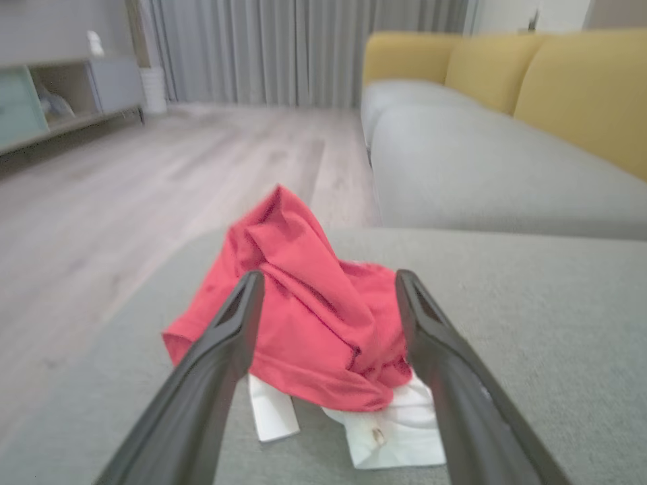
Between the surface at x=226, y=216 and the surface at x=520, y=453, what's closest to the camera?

I'd say the surface at x=520, y=453.

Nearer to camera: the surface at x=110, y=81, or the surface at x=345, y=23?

The surface at x=110, y=81.

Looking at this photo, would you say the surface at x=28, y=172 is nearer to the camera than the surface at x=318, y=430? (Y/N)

N.

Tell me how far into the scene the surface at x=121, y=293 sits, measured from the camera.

3.0 feet.

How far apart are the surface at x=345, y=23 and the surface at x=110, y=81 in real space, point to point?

Around 7.0 feet.

